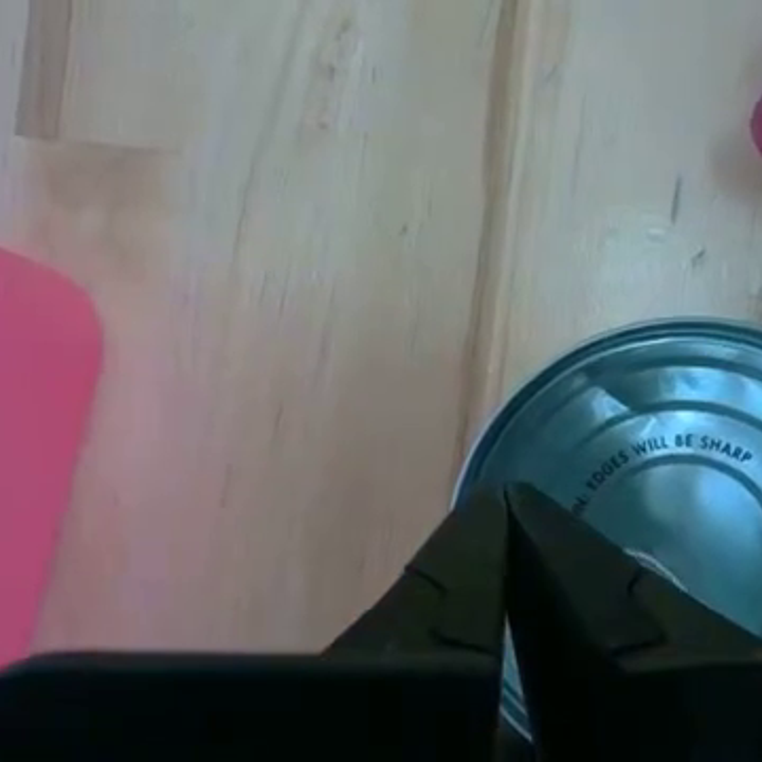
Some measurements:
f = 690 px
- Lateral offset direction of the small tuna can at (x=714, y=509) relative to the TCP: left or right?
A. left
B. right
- B. right
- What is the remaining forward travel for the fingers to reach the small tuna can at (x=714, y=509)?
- 0.010 metres
